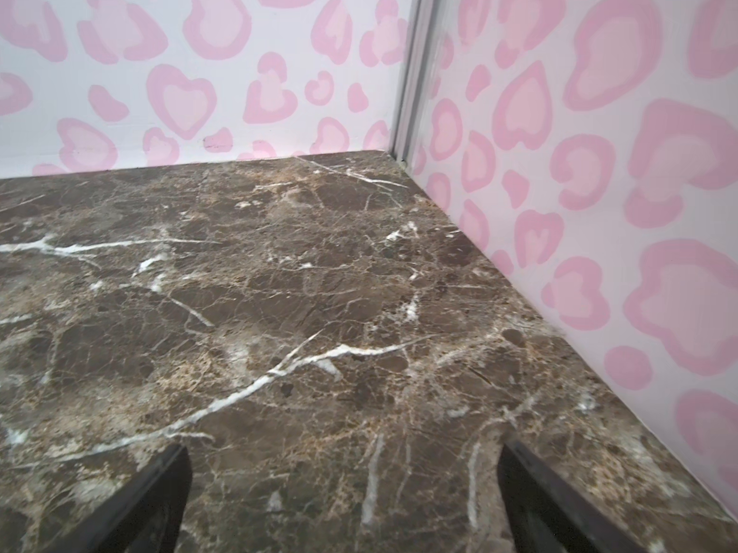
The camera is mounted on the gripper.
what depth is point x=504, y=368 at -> 23.1 centimetres
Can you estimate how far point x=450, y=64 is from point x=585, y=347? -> 33.7 centimetres
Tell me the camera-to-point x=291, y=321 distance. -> 23.1 centimetres
